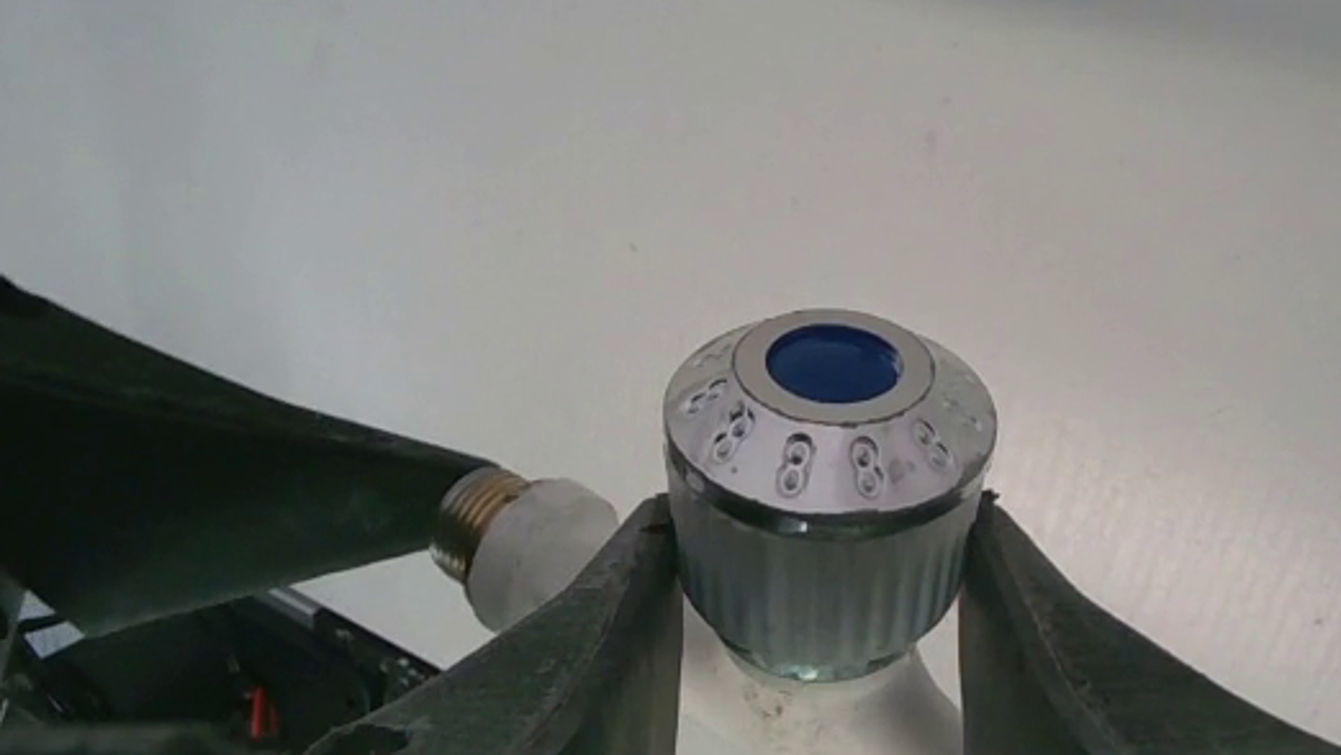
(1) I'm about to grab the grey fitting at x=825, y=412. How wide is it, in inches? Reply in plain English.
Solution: The grey fitting at x=825, y=412 measures 1.3 inches across.
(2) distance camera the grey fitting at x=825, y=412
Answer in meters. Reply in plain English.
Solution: The camera sees the grey fitting at x=825, y=412 at a depth of 0.119 meters.
